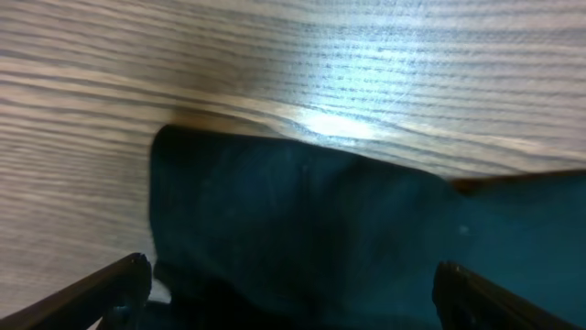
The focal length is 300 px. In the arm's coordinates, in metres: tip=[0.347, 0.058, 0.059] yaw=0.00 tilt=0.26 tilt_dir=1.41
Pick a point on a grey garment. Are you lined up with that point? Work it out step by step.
Grey garment: pixel (322, 227)
Where the gripper would land: (286, 201)
Offset right in the image: about 0.021 m
Offset up in the image: about -0.016 m
Image right, in the arm's axes = (cos(yaw), sin(yaw)) = (cos(0.00), sin(0.00)) = (1.000, 0.000)
Image up, in the arm's axes = (-sin(yaw), cos(yaw)) = (0.000, 1.000)
Move = offset right * image right + offset up * image up = 0.021 * (1.000, 0.000) + (-0.016) * (0.000, 1.000) = (0.021, -0.016) m
Target = tip + move = (0.347, 0.058) + (0.021, -0.016) = (0.368, 0.042) m
Length of the move = sqrt(0.021^2 + (-0.016)^2) = 0.026 m
Lined up (within 0.02 m)? 0.026 >= 0.02, so no
